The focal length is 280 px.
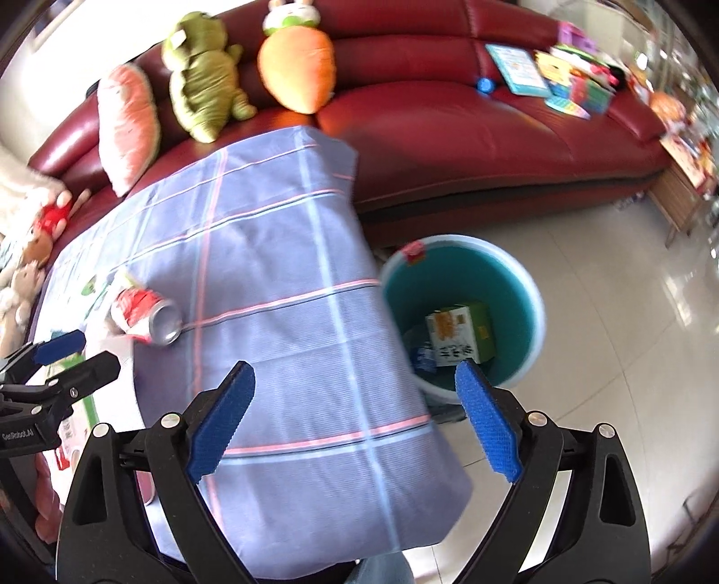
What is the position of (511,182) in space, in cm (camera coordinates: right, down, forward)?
(40.8, -28.1, 60.3)

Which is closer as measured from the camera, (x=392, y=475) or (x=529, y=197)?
(x=392, y=475)

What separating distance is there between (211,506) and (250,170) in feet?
1.64

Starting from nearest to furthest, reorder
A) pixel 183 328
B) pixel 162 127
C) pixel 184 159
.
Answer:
pixel 183 328 < pixel 184 159 < pixel 162 127

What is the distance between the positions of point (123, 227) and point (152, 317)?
0.38 meters

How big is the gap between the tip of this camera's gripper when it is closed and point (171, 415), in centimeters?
8.6

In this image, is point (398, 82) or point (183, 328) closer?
point (183, 328)

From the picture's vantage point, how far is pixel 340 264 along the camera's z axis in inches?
11.94

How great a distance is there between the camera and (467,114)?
1.893ft

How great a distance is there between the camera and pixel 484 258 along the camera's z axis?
0.38 meters

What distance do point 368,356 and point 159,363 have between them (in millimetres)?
249

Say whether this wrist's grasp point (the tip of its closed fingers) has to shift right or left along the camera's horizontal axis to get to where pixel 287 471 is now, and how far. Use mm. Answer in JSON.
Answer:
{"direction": "left", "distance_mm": 60}

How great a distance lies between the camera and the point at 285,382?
0.24 m

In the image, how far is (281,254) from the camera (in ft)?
1.05

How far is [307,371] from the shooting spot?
0.806 feet

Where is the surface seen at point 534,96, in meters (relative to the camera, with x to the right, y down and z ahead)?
(0.716, -0.770, 0.721)

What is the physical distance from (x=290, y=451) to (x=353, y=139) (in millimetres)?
610

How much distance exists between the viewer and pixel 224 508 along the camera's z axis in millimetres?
177

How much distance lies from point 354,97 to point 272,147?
0.44 meters

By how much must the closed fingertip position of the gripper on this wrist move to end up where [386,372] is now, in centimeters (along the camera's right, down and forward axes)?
(2.6, 3.8, 10.9)

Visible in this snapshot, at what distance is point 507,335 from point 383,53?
98.8 cm

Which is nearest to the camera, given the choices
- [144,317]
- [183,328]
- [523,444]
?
[523,444]

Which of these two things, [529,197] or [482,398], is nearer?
[482,398]

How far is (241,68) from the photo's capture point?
0.66 meters

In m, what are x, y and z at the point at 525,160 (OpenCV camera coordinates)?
(0.438, -0.332, 0.556)

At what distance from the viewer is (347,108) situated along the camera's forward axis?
0.67 m

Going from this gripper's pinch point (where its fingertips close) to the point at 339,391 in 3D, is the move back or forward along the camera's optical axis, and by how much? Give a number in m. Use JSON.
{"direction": "forward", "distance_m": 0.104}
